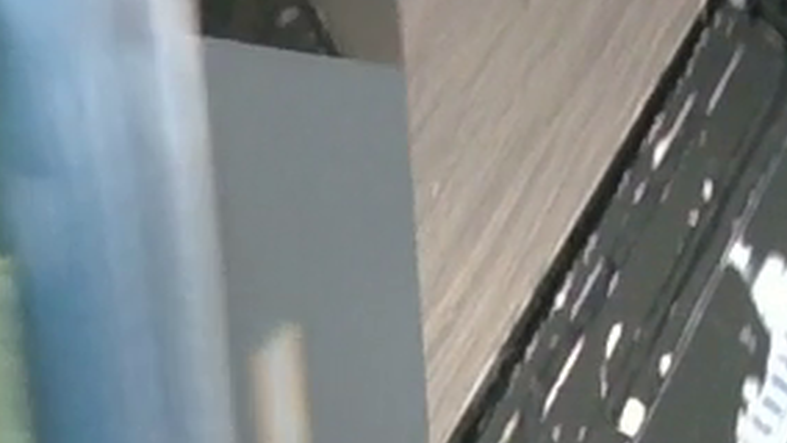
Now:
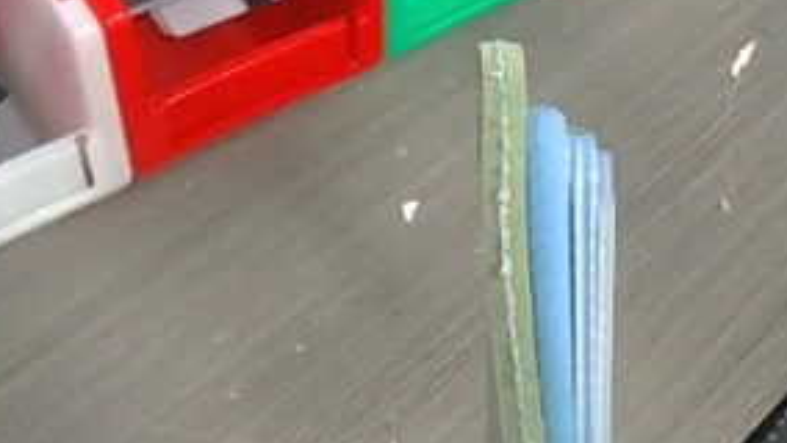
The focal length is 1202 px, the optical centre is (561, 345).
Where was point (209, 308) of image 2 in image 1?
hidden
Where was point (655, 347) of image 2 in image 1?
[530, 5]
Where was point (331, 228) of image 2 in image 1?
out of view
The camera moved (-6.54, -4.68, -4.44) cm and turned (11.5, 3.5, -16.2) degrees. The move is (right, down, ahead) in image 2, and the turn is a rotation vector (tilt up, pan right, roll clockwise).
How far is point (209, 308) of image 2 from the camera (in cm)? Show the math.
Match in image 1: hidden, so can't triangulate
Depth ≈ 47.1 cm
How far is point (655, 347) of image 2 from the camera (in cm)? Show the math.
Match in image 1: (530, 5)
Lens distortion: small
With the camera's turn undone = (530, 5) rotated by (-11.5, -3.5, 16.2) degrees = (519, 246)
Shift in x = 519 − 655 = -136 px
Pixels from centre = 519 − 561 = -42 px
Depth = (focal length × move right − pixels from centre × move ahead) ÷ shift = (1202 × (-6.54) − (-42) × (-4.44)) ÷ (-136) = (-7861.08 − 186.48) ÷ (-136) = -8047.56 ÷ (-136) = 59.2 cm
